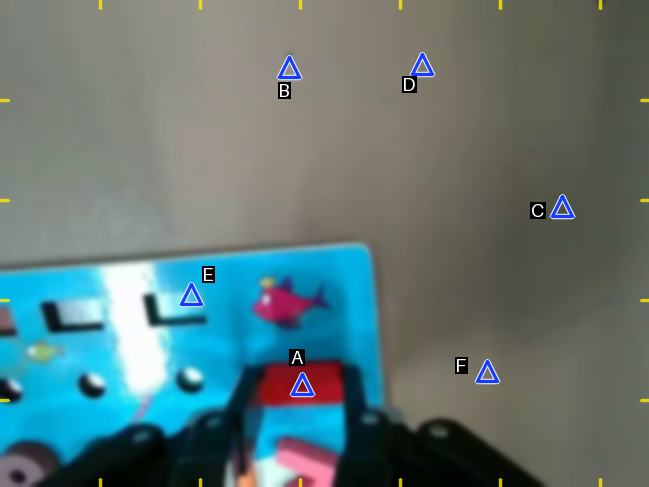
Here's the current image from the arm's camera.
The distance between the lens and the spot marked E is 16 cm.
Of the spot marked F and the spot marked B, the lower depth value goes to the spot marked B.
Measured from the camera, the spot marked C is 14 cm away.
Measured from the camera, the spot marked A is 15 cm away.
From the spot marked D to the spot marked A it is 12 cm.
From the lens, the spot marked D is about 13 cm away.
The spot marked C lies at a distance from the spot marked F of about 7 cm.
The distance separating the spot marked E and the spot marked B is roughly 9 cm.
